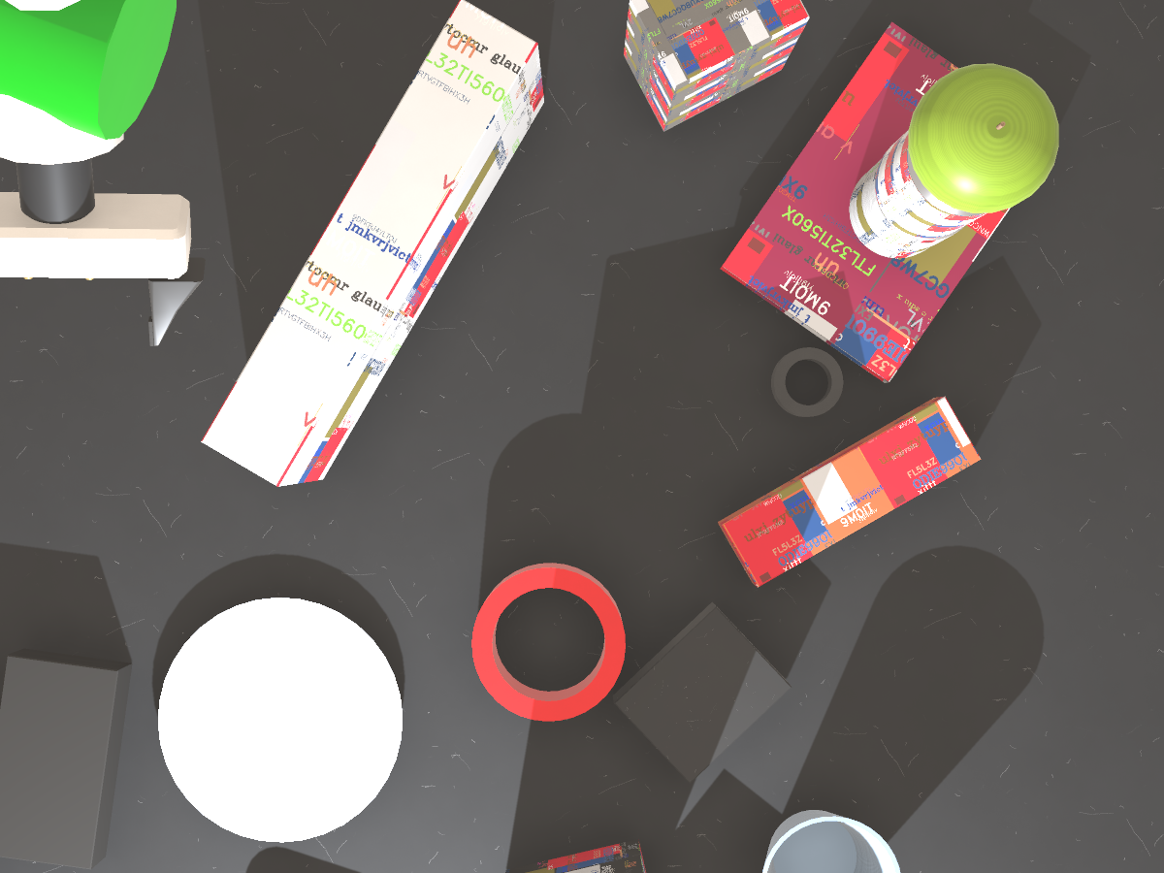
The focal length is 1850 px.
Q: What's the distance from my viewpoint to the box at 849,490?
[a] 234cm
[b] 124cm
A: [b] 124cm
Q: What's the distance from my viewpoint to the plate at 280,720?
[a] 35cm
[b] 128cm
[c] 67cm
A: [b] 128cm
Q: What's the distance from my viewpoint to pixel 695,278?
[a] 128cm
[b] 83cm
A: [a] 128cm
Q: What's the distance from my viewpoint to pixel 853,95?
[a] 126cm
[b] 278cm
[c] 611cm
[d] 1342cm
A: [a] 126cm
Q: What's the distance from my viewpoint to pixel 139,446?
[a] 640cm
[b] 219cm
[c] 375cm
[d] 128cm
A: [d] 128cm
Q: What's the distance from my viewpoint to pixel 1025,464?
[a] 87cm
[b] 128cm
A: [b] 128cm
